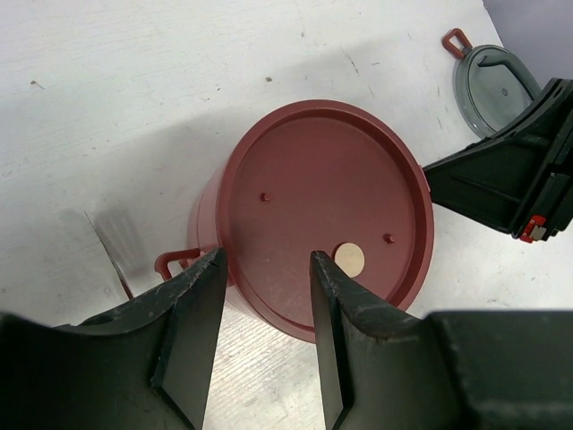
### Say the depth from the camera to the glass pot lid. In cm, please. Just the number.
46.3

